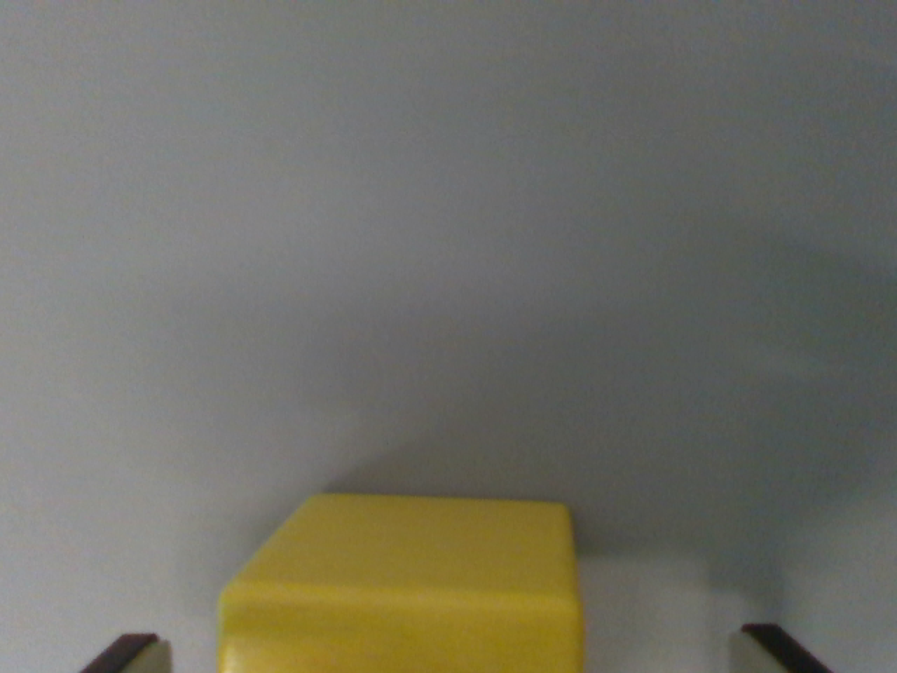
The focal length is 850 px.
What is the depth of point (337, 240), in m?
0.140
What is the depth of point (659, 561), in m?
0.140
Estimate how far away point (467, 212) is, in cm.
13.8
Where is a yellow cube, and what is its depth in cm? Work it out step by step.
Location: (407, 586)
Opposite edges: (229, 583), (578, 583)
Span in pixels = 578 - 229 = 349 px
True span ≈ 4.4 cm
Depth = focal length · true span / span in pixels = 850 · 4.4 / 349 = 10.7 cm
